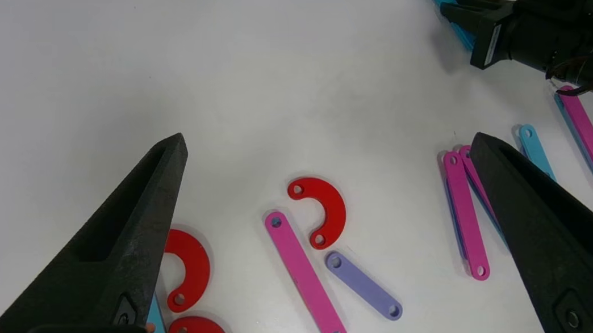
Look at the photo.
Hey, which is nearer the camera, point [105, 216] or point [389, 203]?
Point [105, 216] is the nearer one.
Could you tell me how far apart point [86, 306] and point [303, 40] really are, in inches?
I'd say 14.1 in.
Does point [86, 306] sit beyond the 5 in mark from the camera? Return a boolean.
False
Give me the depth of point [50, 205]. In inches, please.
It's roughly 12.3 in from the lens.
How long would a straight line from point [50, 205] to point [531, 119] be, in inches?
Roughly 19.6 in.
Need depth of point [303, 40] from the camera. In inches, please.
Depth: 15.1 in.
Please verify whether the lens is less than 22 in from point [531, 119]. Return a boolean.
True
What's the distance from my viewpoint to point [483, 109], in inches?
About 15.9 in from the camera.
